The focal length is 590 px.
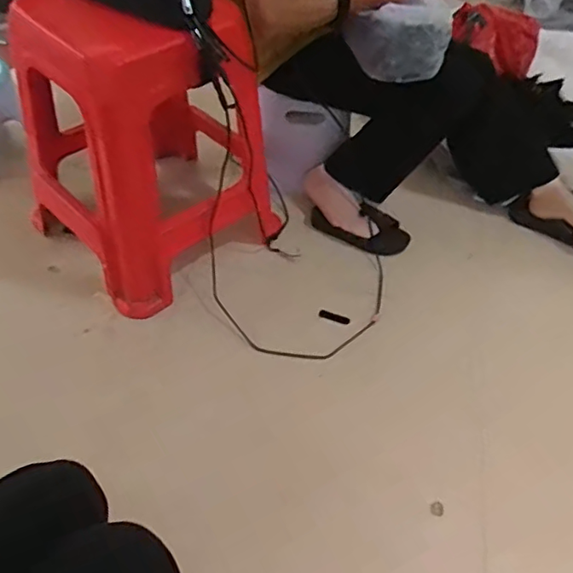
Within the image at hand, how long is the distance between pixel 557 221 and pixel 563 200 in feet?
0.151

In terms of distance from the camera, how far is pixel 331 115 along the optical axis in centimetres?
123.9

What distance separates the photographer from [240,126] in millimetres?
1071

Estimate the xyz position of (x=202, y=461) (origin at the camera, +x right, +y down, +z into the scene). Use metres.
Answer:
(-0.120, 0.251, 0.857)

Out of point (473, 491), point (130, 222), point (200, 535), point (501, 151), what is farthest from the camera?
point (501, 151)

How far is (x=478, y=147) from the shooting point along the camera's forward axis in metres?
1.313

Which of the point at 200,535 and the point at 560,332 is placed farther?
the point at 560,332

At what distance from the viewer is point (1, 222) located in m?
1.160

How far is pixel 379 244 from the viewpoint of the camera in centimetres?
123.5

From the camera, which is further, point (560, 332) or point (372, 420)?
point (560, 332)

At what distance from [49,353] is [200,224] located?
1.130ft

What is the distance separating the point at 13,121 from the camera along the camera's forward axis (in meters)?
1.126

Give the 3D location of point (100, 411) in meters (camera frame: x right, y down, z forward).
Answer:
(-0.310, 0.208, 0.995)

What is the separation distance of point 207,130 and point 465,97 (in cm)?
53.9

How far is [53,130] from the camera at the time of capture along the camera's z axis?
1104 mm

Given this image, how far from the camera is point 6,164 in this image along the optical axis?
1.162m

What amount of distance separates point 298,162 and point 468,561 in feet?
2.814

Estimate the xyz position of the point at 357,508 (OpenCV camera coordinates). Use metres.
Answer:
(0.106, 0.330, 0.884)

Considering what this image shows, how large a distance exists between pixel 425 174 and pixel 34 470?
3.210 ft

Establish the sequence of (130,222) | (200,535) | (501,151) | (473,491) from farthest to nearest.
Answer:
(501,151), (130,222), (473,491), (200,535)

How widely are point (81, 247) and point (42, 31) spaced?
1.380 ft

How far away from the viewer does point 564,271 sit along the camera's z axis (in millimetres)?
1218

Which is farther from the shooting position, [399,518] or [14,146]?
[14,146]
